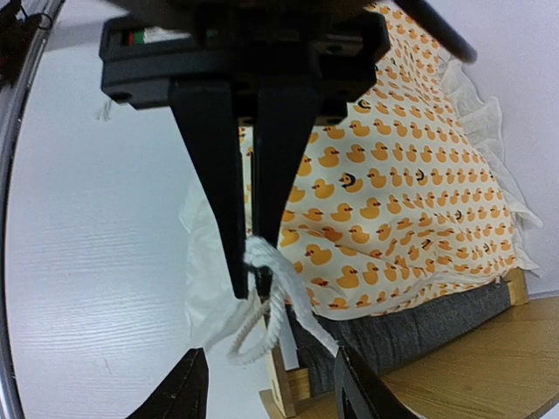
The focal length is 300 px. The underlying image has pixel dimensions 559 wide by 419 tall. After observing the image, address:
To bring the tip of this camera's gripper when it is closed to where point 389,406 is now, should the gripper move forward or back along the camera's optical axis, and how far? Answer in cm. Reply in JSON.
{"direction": "back", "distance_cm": 3.6}

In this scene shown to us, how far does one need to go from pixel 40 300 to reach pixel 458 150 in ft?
1.711

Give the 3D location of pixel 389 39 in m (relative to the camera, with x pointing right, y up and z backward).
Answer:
(0.042, 0.061, -0.091)

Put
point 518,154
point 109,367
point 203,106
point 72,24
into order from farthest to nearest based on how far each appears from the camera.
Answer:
point 72,24 → point 518,154 → point 109,367 → point 203,106

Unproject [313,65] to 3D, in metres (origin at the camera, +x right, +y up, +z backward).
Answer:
(0.012, 0.044, -0.084)

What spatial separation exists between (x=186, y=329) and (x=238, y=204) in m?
0.279

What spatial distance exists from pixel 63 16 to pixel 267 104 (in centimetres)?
66.8

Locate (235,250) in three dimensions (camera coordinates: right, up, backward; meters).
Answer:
(-0.013, -0.014, -0.100)

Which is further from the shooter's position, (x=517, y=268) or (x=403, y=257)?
(x=517, y=268)

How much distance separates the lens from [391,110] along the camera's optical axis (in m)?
0.247

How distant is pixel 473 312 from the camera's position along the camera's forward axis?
303 mm

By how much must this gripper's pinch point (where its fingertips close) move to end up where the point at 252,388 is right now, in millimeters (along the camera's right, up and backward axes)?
(-23, -158, -218)

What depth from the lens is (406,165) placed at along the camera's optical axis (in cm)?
23.9

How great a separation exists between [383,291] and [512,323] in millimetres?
239

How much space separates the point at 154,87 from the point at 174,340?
306 millimetres

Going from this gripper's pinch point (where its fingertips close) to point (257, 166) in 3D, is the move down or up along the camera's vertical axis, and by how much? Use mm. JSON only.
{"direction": "up", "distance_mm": 66}

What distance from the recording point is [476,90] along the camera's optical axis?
15.74 inches

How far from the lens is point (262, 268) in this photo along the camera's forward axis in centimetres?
10.3

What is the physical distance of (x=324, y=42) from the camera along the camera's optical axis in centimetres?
9.0

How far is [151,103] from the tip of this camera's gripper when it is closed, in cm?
10.2

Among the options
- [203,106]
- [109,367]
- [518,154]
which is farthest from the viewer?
[518,154]

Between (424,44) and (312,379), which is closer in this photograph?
(312,379)

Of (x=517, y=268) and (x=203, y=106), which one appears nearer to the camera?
(x=203, y=106)

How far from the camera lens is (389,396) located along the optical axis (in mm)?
61

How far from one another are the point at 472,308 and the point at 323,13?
37.1 centimetres

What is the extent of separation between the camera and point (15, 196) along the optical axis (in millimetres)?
317

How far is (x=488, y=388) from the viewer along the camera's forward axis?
0.516ft
